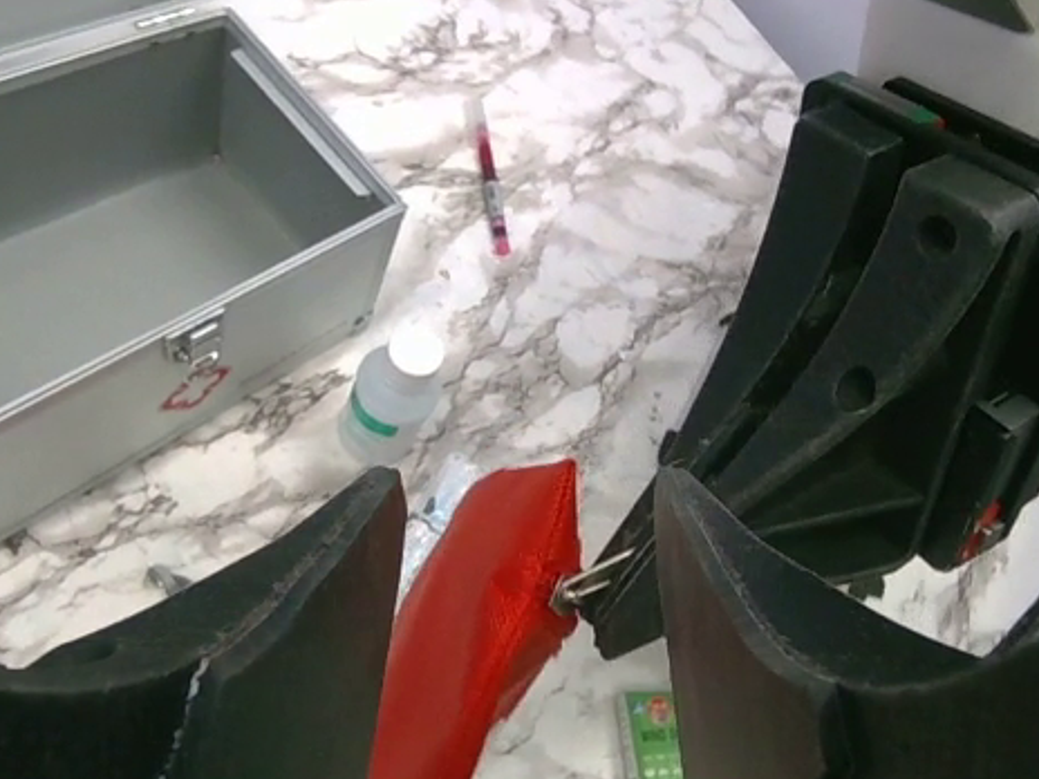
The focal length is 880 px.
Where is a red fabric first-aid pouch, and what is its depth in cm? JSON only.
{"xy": [480, 627], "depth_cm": 18.6}
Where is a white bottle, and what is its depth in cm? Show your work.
Pixel: (395, 397)
Edge pixels: (357, 377), (431, 414)
Span in the image = sqrt((431 - 357)^2 + (414 - 377)^2) = 83 px
Actual span ≈ 4.3 cm
Depth = focal length * actual span / span in the image = 880 * 4.3 / 83 = 45.6 cm
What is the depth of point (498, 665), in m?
0.181
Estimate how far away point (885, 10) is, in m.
0.177
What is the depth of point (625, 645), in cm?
19.8
